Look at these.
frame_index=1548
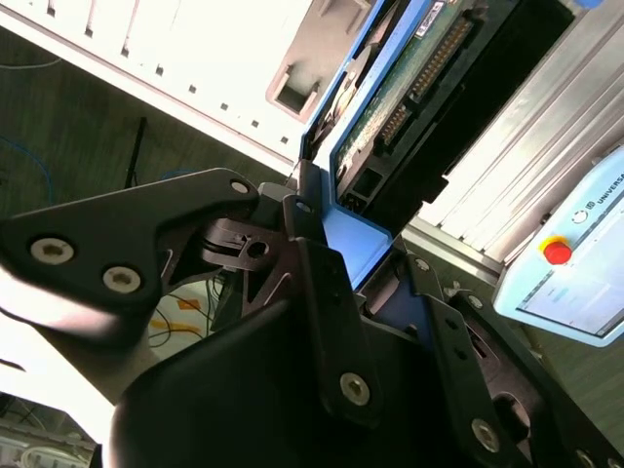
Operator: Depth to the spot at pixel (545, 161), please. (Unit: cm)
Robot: Approximately 46.9 cm.
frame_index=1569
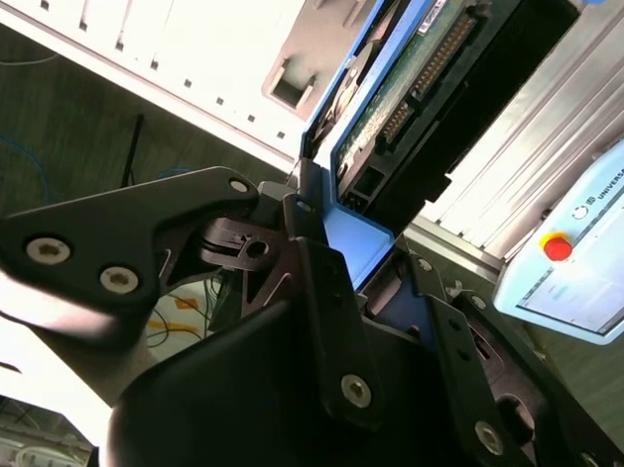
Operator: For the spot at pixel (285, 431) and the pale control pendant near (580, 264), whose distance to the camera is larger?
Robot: The pale control pendant near (580, 264) lies farther out.
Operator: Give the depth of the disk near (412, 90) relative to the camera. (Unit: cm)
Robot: 11.1 cm from the camera.
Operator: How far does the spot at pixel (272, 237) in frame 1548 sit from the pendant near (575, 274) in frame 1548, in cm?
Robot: Somewhere around 54.9 cm.
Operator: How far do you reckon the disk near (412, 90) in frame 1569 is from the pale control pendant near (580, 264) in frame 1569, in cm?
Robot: Looks like 52.3 cm.
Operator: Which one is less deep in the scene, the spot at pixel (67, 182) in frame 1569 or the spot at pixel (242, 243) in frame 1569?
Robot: The spot at pixel (242, 243) in frame 1569 is the nearer one.
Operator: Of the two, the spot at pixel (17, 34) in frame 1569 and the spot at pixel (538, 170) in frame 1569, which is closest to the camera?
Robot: Should be the spot at pixel (538, 170) in frame 1569.
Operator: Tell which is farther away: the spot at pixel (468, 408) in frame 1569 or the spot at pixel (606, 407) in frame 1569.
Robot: I'd go with the spot at pixel (606, 407) in frame 1569.
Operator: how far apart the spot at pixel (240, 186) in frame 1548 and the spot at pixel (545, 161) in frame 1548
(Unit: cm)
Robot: 47.8 cm or so.
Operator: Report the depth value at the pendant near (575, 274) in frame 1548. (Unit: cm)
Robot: Looks like 51.5 cm.
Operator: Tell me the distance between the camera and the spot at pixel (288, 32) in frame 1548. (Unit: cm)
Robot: Estimated at 40.5 cm.
